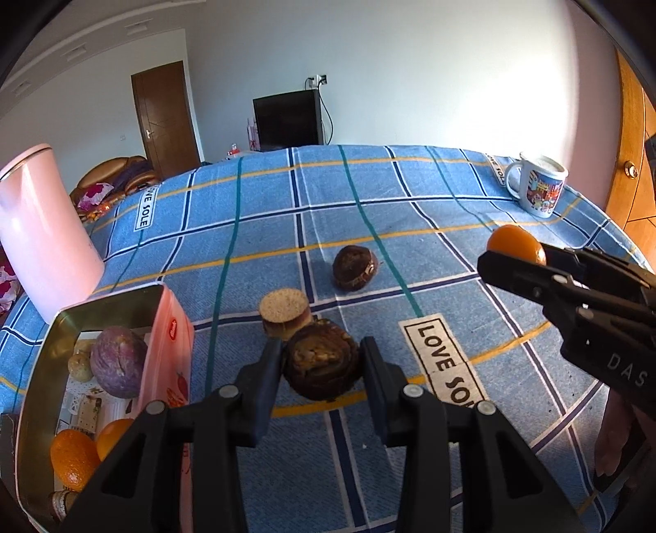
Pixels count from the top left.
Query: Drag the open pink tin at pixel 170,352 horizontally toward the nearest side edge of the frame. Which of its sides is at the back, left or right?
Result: right
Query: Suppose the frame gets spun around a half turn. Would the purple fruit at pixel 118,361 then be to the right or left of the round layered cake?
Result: right
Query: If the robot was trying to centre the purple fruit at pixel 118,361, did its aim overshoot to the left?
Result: no
